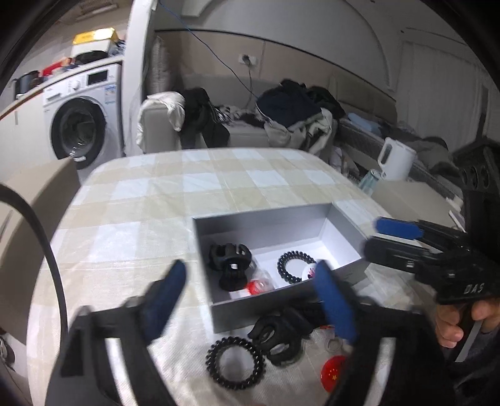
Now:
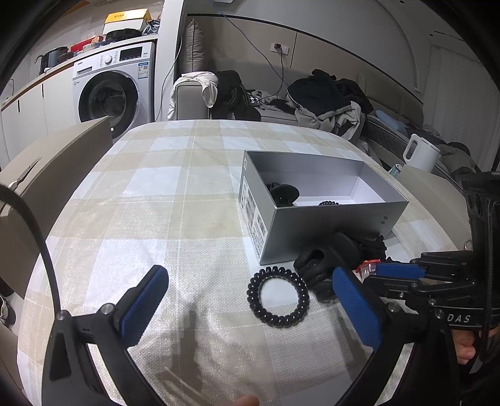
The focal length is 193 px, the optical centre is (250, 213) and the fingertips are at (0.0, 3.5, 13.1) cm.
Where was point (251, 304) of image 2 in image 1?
[210, 373]
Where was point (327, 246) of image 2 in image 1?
[280, 319]
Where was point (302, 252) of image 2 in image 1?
[255, 323]
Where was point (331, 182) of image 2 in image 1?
[295, 227]
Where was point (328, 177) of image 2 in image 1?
[292, 224]
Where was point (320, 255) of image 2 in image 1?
[272, 329]
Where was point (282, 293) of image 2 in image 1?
[239, 360]
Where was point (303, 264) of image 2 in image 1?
[256, 335]
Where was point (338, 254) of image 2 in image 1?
[290, 325]
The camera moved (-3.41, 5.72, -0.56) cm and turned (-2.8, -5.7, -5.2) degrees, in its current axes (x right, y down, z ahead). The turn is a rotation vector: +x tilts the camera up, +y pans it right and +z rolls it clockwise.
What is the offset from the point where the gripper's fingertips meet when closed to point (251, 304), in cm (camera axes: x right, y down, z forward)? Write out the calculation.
In image 1: (210, 373)
Lens distortion: too large to triangulate
Depth ~ 13.2 cm
Right of the camera ~ 0.1 cm
Down from the camera ~ 6.7 cm
Offset = (right, down, depth) - fingertips = (0.1, 6.7, 13.2) - (0.0, 3.5, 13.1) = (0.1, 3.2, 0.1) cm
Would the fingertips close on that exact spot? no
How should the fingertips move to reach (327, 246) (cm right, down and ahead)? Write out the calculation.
In image 1: (280, 319)
Lens distortion: too large to triangulate
Depth ~ 15.4 cm
Right of the camera ~ 6.6 cm
Down from the camera ~ 2.8 cm
Offset = (right, down, depth) - fingertips = (6.6, 2.8, 15.4) - (0.0, 3.5, 13.1) = (6.6, -0.7, 2.3) cm
Would the fingertips close on that exact spot? no
